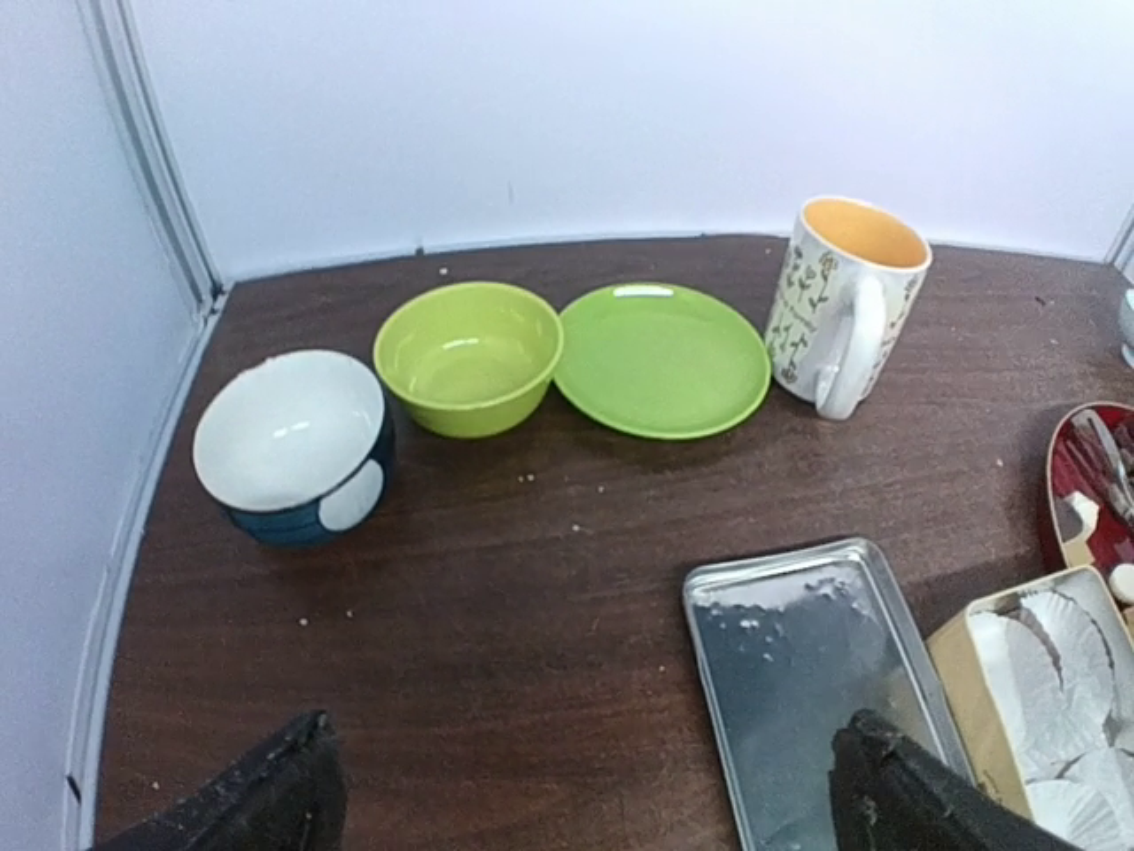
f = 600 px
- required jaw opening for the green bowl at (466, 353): 11.1cm
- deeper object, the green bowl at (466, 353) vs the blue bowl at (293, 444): the green bowl
